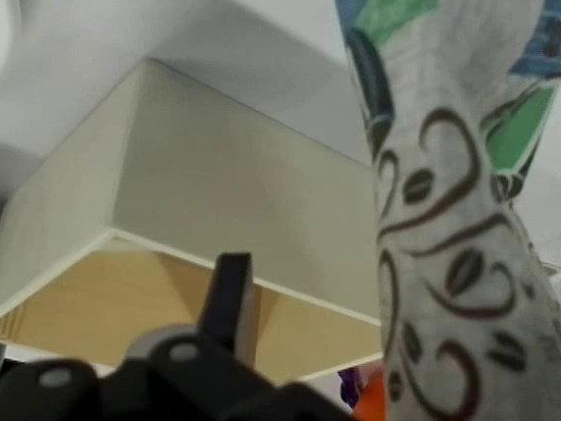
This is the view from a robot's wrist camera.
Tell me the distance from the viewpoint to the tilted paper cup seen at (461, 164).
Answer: Approximately 14.6 cm
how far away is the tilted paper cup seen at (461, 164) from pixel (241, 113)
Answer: Approximately 12.3 cm
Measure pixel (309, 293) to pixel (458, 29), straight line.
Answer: Approximately 11.0 cm
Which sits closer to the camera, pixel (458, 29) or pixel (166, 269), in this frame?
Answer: Pixel (458, 29)
